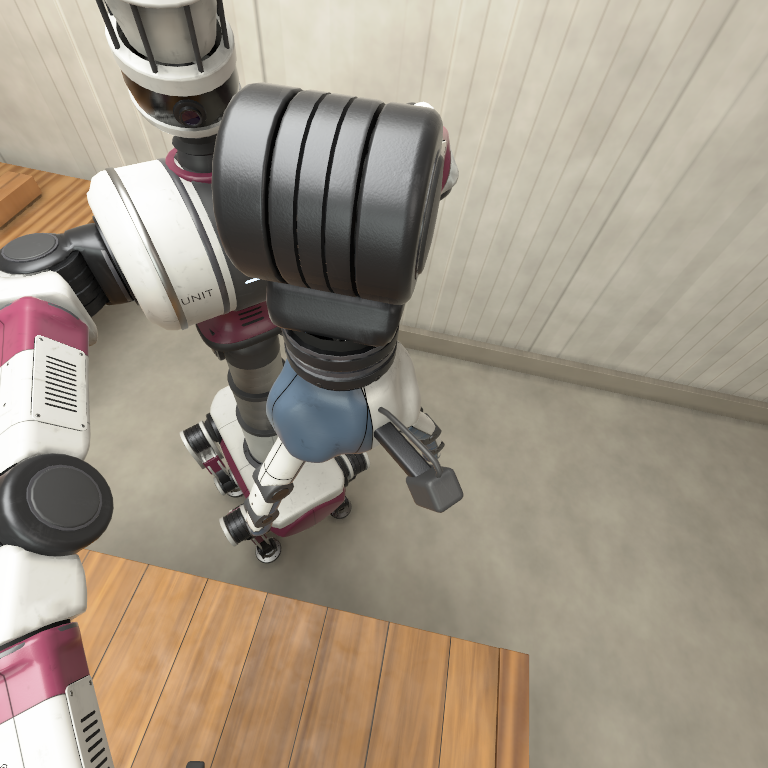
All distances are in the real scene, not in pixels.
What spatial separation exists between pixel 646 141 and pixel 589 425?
127.6cm

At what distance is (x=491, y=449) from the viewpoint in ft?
6.593

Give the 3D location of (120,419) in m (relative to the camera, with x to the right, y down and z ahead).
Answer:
(-1.192, 0.161, 1.920)

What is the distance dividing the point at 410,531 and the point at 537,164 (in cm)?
146.0

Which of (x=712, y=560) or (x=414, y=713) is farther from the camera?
(x=712, y=560)

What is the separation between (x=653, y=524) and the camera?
1.873 metres

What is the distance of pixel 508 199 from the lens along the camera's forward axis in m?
1.581

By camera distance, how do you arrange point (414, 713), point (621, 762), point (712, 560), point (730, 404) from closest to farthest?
point (414, 713) < point (621, 762) < point (712, 560) < point (730, 404)

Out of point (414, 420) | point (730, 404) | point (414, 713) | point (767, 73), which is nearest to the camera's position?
point (414, 420)

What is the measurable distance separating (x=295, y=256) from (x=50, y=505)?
377mm

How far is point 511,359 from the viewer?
2.222 meters

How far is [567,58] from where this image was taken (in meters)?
1.216

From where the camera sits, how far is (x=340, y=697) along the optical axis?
0.799 m

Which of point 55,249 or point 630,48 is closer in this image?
point 55,249

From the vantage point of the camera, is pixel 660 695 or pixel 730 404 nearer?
pixel 660 695

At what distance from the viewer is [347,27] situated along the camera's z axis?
1259 millimetres

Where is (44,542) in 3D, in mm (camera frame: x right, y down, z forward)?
(-286, 133, 357)

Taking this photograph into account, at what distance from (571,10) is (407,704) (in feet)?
5.580

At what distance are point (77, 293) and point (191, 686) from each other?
71.9 cm

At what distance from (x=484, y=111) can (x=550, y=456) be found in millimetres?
1462

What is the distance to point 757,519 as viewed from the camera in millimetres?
1933

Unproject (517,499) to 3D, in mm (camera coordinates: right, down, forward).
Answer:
(592, 512, 1880)

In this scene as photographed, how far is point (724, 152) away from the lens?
1326 mm
